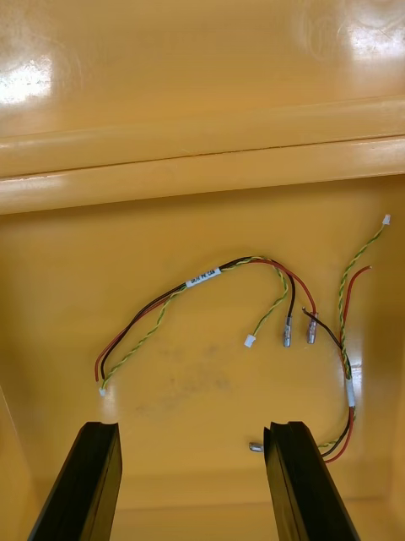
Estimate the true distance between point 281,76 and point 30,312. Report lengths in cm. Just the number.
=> 21.7
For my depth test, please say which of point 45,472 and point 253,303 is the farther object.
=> point 45,472
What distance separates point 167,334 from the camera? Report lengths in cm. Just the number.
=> 23.4
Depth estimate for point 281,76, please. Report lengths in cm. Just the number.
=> 18.3
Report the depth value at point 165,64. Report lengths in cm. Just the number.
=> 18.2
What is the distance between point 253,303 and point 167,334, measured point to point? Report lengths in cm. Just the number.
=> 6.4
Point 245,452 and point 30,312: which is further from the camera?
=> point 245,452
